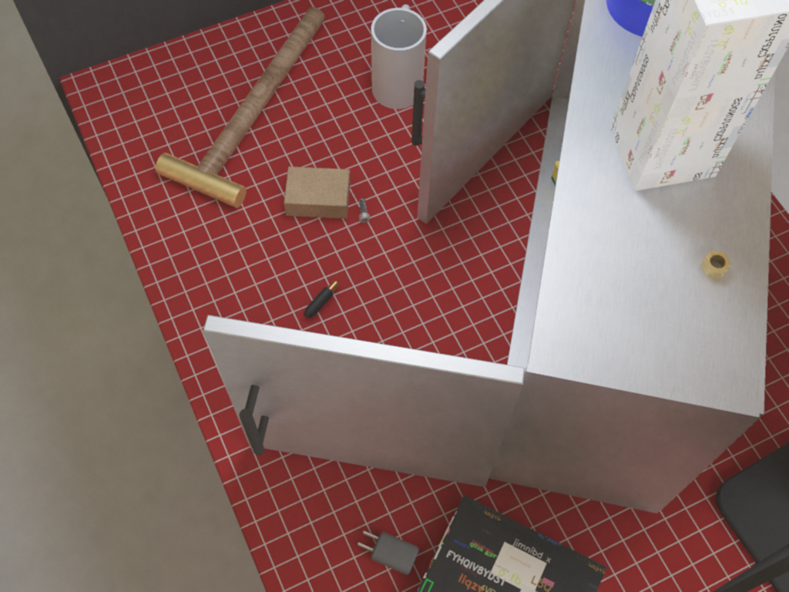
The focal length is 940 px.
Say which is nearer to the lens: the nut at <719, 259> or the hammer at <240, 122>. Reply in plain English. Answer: Should be the nut.
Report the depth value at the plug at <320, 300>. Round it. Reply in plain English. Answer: Close to 106 centimetres.
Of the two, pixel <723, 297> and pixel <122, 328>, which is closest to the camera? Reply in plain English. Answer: Pixel <723, 297> is closer to the camera.
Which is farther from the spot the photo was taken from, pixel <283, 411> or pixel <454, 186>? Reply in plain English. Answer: It would be pixel <454, 186>.
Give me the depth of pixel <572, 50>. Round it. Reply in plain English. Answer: Roughly 113 centimetres.
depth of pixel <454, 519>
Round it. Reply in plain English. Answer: That's 95 centimetres.
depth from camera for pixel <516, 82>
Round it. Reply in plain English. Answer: Around 107 centimetres.
